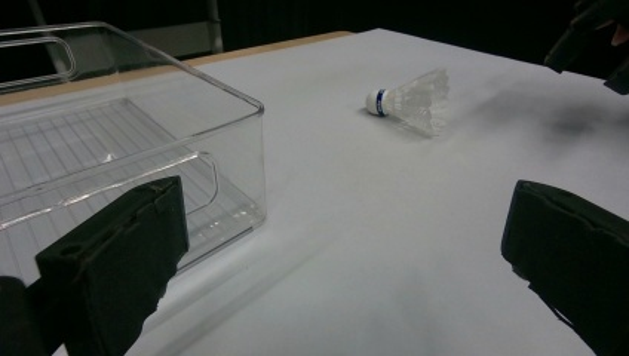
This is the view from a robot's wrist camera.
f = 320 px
Report the depth value at the spot at (392,199).
That's 22.9cm.
From where this photo was taken, how far away is the shuttlecock located at (411,100)?
Around 30.3cm.
distance from camera to the spot at (350,325)?
It's 15.3cm away.
Straight-line distance, the spot at (291,186) to the shuttlecock located at (411,100)?
It's about 15.0cm.
Let me check the distance from the spot at (476,312) to the spot at (508,168).
Close to 15.7cm.
